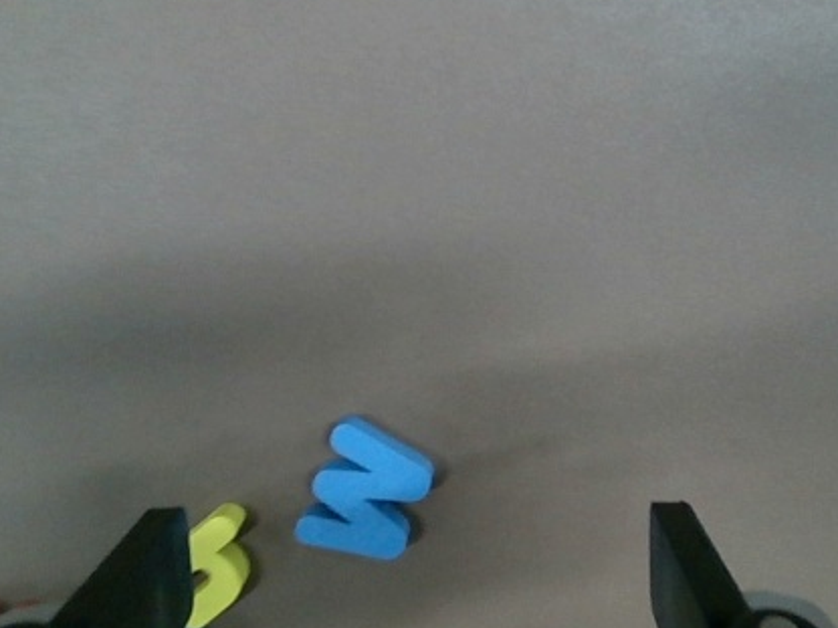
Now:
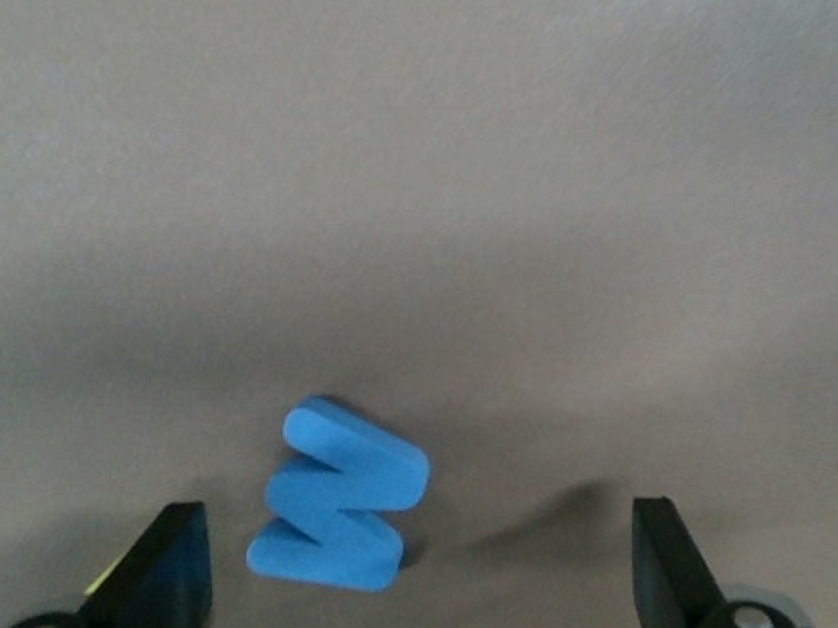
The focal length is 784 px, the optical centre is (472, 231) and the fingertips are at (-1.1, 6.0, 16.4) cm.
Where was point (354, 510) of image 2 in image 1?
[377, 500]
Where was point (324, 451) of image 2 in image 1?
[357, 455]
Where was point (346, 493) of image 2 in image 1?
[372, 488]
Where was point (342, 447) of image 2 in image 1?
[371, 454]
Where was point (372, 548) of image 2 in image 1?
[388, 529]
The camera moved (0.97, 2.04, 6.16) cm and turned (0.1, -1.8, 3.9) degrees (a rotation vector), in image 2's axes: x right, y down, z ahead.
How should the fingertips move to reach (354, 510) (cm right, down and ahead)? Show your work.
In image 1: (377, 500)
Lens distortion: small
With the camera's turn undone = (377, 500) rotated by (-0.1, 1.8, -3.9) degrees = (420, 506)
Parallax in x = 420 − 354 = 66 px
Pixels from centre = 420 − 472 = -52 px
Depth = (focal length × move right − pixels from centre × move ahead) / parallax = (784 × 0.97 − (-52) × 6.16) / 66 = (760.48 − (-320.32)) / 66 = 1080.8 / 66 = 16.4 cm
Right of the camera = (x − centre x) × depth / focal length = (354 − 472) × 16.4 / 784 = -2.5 cm
Down from the camera = (y − centre y) × depth / focal length = (510 − 231) × 16.4 / 784 = 5.8 cm
From the fingertips = (right, down, depth) − fingertips = (-2.5, 5.8, 16.4) − (-1.1, 6.0, 16.4) = (-1.4, -0.2, 0.0) cm
Between the fingers? yes
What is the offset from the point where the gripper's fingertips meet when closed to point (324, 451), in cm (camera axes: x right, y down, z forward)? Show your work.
In image 1: (357, 455)
Lens distortion: small
With the camera's turn undone = (357, 455) rotated by (-0.1, 1.8, -3.9) degrees = (397, 462)
Parallax in x = 397 − 324 = 73 px
Pixels from centre = 397 − 472 = -75 px
Depth = (focal length × move right − pixels from centre × move ahead) / parallax = (784 × 0.97 − (-75) × 6.16) / 73 = (760.48 − (-462)) / 73 = 1222.48 / 73 = 16.7 cm
Right of the camera = (x − centre x) × depth / focal length = (324 − 472) × 16.7 / 784 = -3.2 cm
Down from the camera = (y − centre y) × depth / focal length = (451 − 231) × 16.7 / 784 = 4.7 cm
From the fingertips = (right, down, depth) − fingertips = (-3.2, 4.7, 16.7) − (-1.1, 6.0, 16.4) = (-2.1, -1.3, 0.3) cm
Between the fingers? maybe
